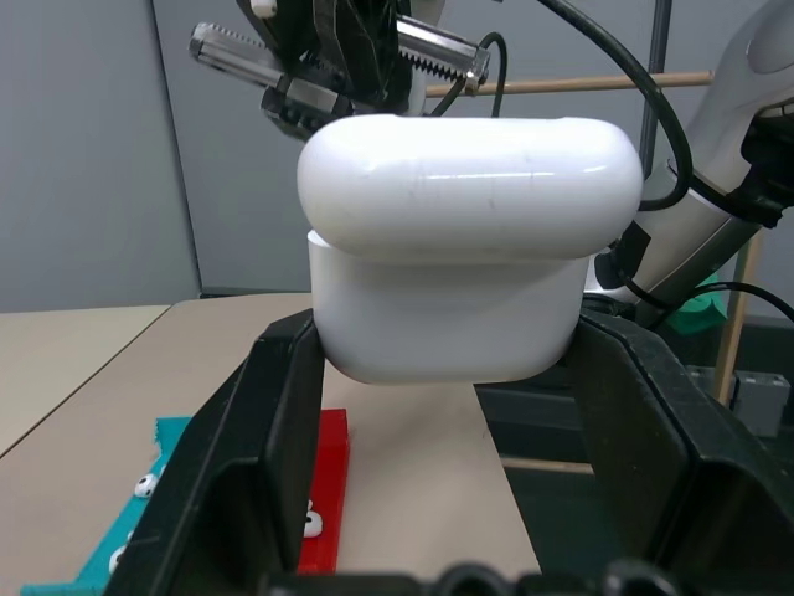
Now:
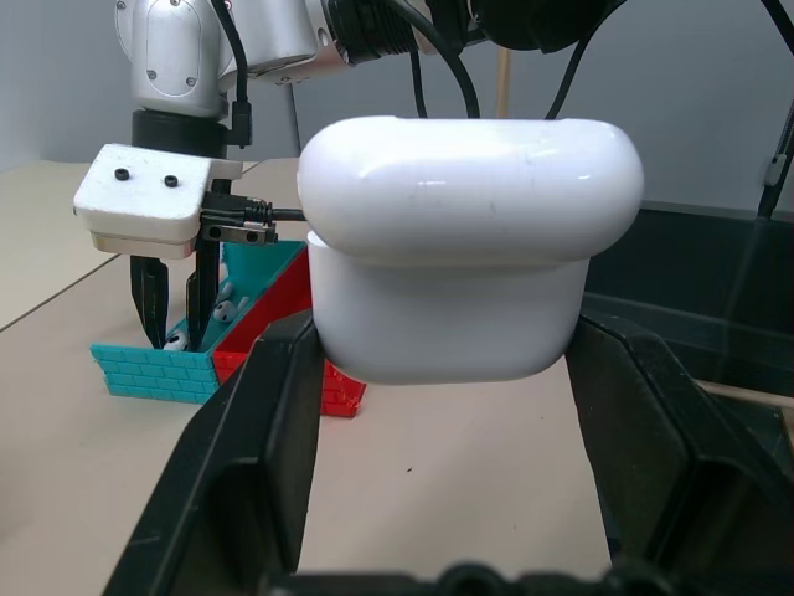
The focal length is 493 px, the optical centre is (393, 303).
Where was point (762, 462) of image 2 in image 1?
on the gripper
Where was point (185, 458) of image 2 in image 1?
on the gripper
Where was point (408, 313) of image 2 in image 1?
moved
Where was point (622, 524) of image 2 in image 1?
on the gripper
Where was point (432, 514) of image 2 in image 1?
out of view
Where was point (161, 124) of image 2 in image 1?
moved
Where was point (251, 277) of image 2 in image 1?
hidden
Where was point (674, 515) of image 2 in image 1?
on the gripper
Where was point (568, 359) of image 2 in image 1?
on the gripper
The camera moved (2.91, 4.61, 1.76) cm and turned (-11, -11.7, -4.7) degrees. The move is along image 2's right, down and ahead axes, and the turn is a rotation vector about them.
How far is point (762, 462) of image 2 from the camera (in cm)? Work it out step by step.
Match in image 1: it moves with the camera, so can't triangulate
Estimated depth ~ 5.8 cm
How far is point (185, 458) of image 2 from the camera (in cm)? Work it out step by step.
Match in image 1: it moves with the camera, so can't triangulate
Estimated depth ~ 6.2 cm
